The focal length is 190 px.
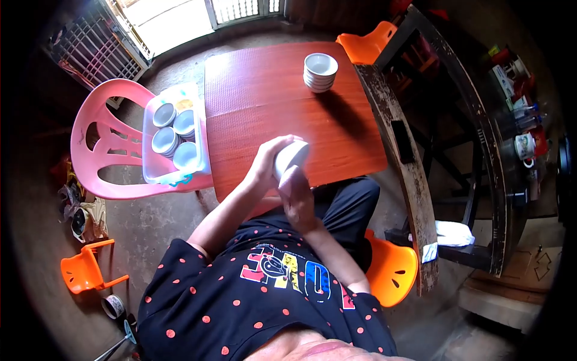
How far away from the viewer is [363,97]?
60.2 cm

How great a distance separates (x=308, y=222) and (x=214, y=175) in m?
0.330

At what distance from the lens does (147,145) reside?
19.30 inches

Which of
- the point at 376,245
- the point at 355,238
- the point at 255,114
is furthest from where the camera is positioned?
the point at 376,245

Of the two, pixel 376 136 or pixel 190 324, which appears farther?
pixel 376 136

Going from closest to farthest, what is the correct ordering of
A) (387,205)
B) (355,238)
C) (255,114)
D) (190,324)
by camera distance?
(190,324) < (355,238) < (255,114) < (387,205)

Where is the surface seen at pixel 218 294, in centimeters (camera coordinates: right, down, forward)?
(-9.1, 14.9, 19.3)

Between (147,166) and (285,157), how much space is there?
0.481 meters

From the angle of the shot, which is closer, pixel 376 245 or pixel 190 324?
pixel 190 324

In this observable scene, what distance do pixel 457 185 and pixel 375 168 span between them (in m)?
1.109

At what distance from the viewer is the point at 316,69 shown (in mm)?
480

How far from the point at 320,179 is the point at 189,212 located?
912 mm

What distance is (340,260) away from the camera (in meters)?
0.389

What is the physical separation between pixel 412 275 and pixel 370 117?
66.8cm

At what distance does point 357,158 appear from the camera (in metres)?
0.570

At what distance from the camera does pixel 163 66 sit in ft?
3.731

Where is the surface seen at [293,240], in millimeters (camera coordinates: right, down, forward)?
(13, 154, 452)

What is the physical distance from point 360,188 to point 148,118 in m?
0.778

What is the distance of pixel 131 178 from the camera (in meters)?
1.028

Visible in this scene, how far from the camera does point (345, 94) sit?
59.1 centimetres

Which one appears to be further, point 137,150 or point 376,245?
point 376,245

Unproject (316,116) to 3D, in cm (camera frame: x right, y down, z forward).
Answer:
(9.2, -20.9, 58.2)

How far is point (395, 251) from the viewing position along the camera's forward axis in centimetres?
70.1
